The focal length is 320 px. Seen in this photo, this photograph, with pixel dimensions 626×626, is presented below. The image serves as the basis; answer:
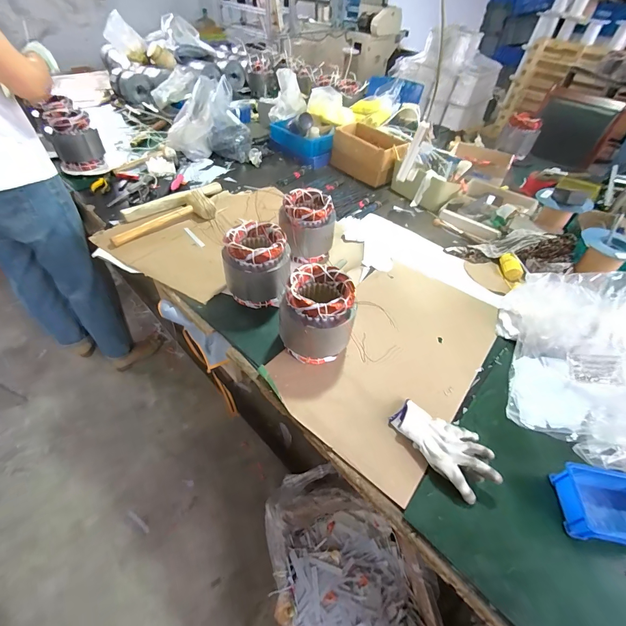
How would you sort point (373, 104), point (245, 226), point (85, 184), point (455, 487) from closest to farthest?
point (455, 487) < point (245, 226) < point (85, 184) < point (373, 104)

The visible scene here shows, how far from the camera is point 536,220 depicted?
1018 millimetres

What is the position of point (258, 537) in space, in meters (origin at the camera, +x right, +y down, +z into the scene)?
(-0.175, 0.721, 1.034)

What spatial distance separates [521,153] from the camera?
1.415 metres

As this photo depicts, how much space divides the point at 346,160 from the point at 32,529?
5.510 feet

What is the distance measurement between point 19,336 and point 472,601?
6.374 feet

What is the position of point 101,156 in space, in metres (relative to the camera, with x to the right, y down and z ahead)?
(-0.743, -0.550, 1.132)

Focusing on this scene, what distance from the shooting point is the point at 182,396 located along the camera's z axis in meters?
1.339

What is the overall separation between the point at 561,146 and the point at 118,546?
275.7 centimetres

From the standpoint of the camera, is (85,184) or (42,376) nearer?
(85,184)

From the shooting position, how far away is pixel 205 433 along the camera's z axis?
1.276 metres

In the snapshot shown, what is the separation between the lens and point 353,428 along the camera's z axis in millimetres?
580

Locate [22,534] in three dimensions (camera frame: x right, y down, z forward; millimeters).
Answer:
(-948, 720, 1049)

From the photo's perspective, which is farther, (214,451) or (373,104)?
(373,104)

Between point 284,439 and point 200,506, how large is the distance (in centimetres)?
37.8

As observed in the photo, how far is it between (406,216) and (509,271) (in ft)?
1.269

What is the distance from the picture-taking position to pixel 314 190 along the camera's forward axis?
855 millimetres

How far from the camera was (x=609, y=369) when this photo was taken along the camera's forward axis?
23.41 inches

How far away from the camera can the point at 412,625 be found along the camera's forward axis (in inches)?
32.25

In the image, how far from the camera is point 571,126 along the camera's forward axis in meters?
1.779

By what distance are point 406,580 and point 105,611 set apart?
869 millimetres

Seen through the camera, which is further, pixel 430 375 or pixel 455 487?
pixel 430 375

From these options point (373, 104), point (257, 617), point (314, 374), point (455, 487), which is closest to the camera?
point (455, 487)
